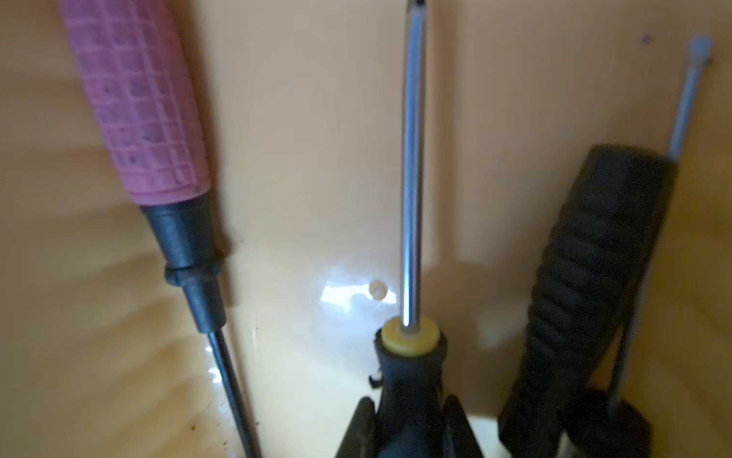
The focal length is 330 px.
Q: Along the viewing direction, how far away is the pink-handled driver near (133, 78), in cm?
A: 8.0
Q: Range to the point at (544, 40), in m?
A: 0.065
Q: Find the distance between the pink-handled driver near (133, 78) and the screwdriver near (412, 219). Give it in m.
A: 0.070
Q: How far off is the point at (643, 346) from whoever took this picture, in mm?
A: 72
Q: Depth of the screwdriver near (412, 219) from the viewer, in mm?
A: 73
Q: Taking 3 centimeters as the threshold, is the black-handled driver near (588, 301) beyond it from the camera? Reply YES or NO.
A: YES
